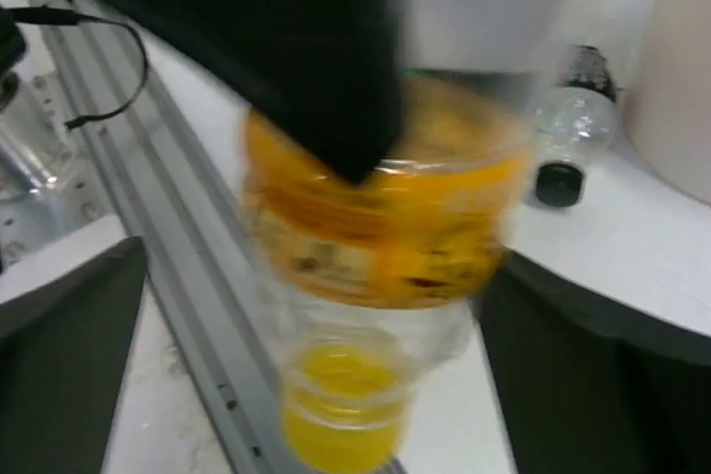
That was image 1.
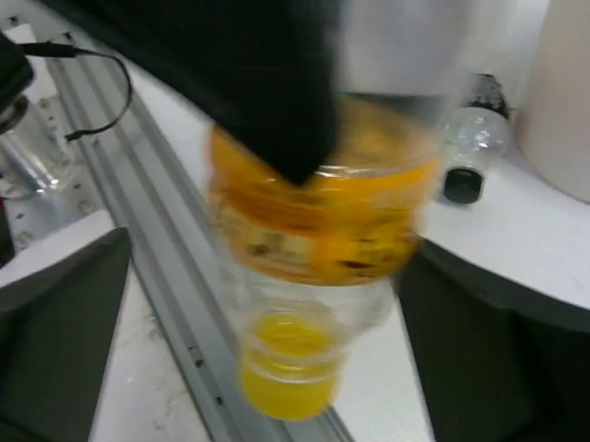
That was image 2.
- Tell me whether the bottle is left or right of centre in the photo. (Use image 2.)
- right
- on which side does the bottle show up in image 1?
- right
